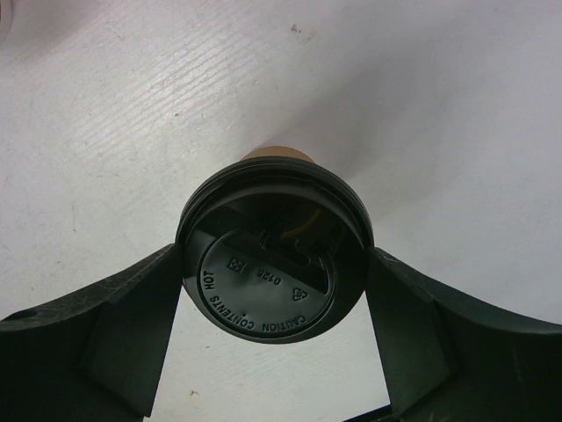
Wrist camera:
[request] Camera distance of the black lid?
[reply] 13.7 centimetres.
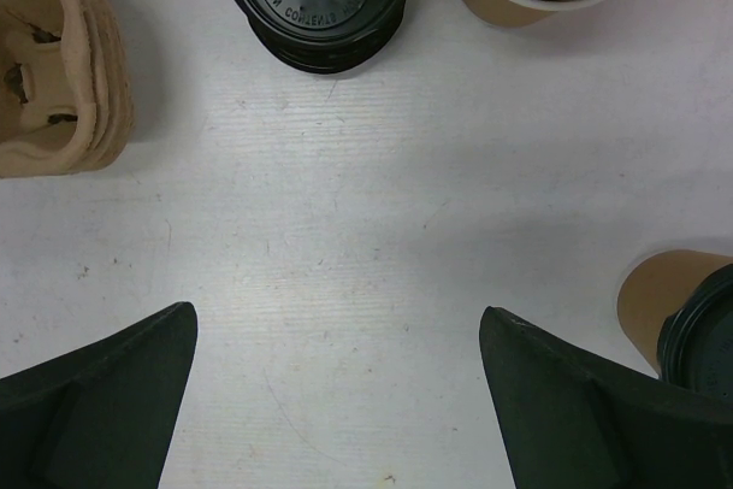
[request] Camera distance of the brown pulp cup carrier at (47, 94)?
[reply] 27.2 centimetres.
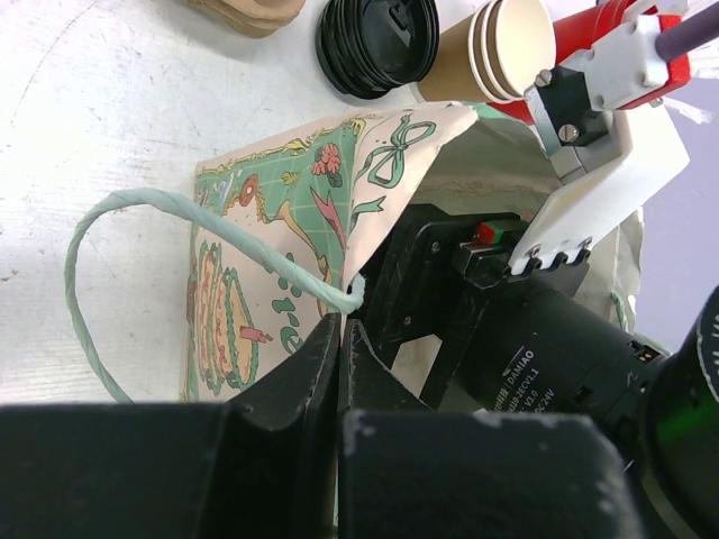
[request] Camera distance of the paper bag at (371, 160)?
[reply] 14.5 centimetres.
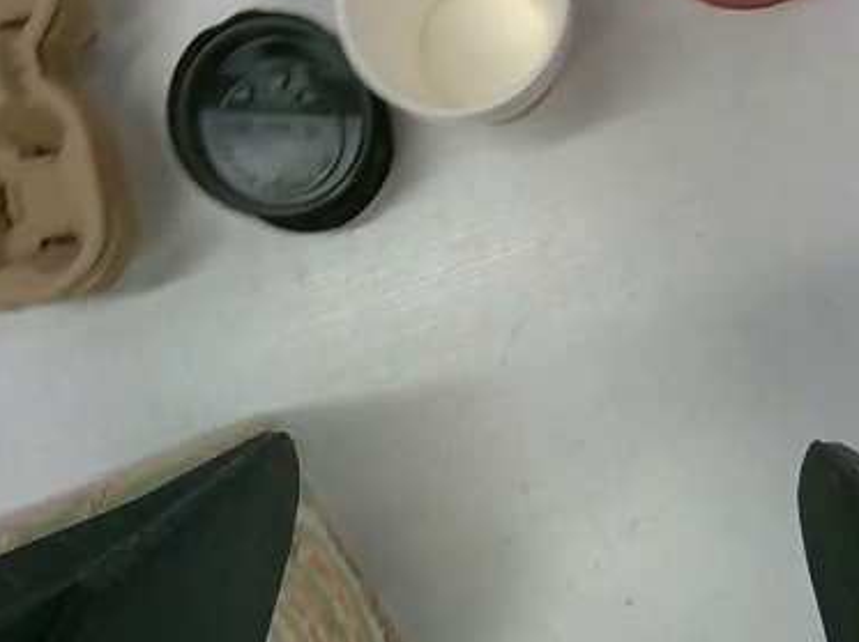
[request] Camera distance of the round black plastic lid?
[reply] 41.3 centimetres.
